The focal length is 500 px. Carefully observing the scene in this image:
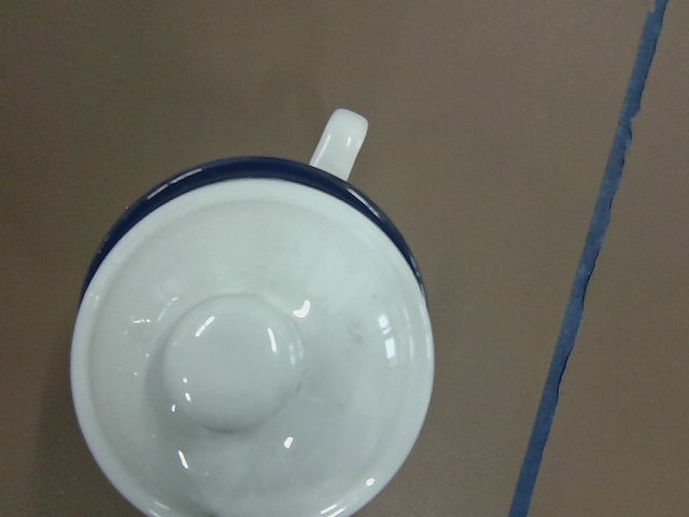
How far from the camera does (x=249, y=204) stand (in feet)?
0.466

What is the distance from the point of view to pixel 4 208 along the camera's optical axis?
0.246 m

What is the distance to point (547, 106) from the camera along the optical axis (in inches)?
10.14

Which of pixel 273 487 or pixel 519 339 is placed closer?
pixel 273 487

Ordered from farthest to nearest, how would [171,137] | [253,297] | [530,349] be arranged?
[530,349], [171,137], [253,297]

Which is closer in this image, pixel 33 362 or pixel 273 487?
pixel 273 487

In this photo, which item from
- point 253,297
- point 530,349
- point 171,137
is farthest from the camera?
point 530,349

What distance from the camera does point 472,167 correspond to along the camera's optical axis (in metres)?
0.258

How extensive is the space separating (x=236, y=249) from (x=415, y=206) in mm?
137

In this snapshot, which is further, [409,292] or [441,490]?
[441,490]

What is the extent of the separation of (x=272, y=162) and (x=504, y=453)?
0.209 metres

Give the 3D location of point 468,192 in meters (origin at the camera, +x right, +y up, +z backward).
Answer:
(0.064, 0.035, -0.259)

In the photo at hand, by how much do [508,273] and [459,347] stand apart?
0.047m

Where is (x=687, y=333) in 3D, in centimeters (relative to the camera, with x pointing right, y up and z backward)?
(18.8, -4.0, -27.2)

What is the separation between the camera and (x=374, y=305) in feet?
0.471

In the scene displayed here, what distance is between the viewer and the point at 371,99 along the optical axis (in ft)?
0.827

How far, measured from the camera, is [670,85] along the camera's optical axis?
26.0cm

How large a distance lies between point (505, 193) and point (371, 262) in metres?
0.143

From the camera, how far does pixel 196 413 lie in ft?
0.447

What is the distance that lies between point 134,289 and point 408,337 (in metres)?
0.079

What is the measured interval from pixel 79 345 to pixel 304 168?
8.3 cm

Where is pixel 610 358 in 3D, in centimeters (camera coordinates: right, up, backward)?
(14.5, -5.3, -27.1)

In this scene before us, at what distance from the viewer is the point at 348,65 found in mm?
250
